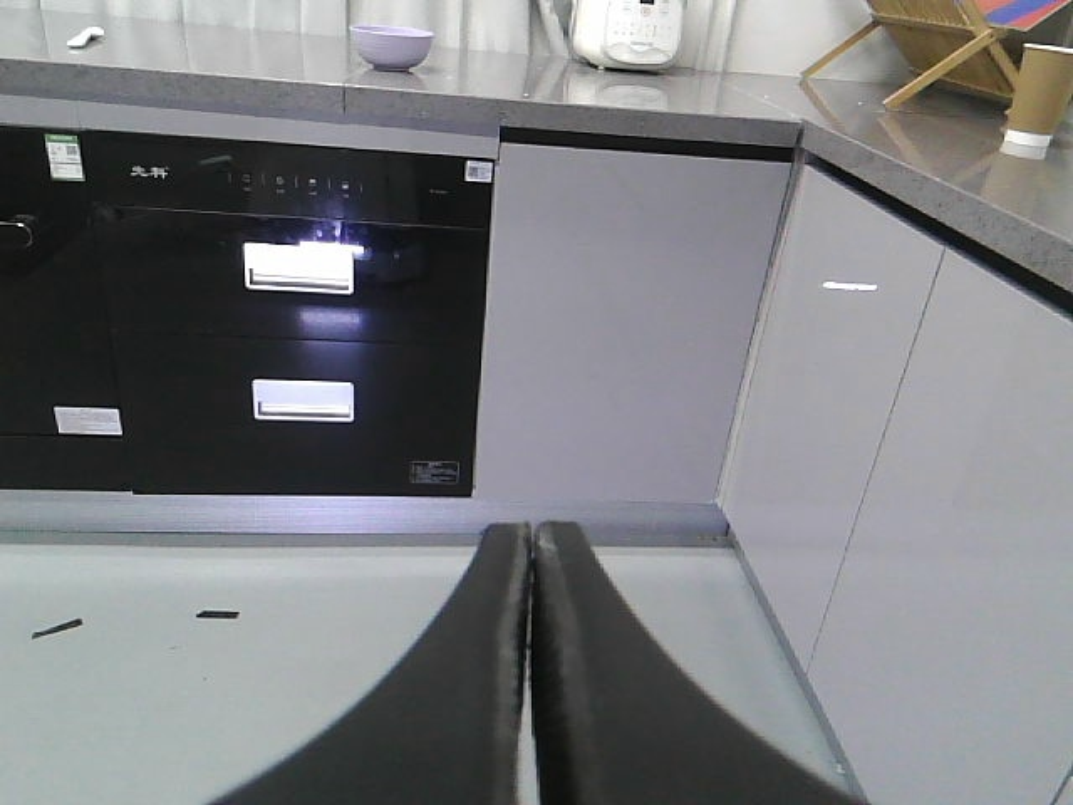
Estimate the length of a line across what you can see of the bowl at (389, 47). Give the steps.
Real size ≈ 11.2 cm
Edges: (357, 47), (430, 47)
Size in the image = 430 − 357 = 73 px
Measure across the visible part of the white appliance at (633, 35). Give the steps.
Real size ≈ 21.4 cm
Edges: (570, 35), (681, 35)
Size in the image = 681 − 570 = 111 px
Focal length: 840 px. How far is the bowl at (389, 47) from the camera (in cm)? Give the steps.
Depth = focal length × real size / size in the image = 840 × 11.2 / 73 = 128.9 cm
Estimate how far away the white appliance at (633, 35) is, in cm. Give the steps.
Depth = focal length × real size / size in the image = 840 × 21.4 / 111 = 161.9 cm
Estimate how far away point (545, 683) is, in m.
0.088
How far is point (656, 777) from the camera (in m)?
0.063
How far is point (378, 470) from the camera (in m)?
1.511
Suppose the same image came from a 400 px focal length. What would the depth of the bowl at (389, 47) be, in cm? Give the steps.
Depth = focal length × real size / size in the image = 400 × 11.2 / 73 = 61.4 cm
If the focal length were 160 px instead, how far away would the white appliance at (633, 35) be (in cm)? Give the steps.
Depth = focal length × real size / size in the image = 160 × 21.4 / 111 = 30.8 cm
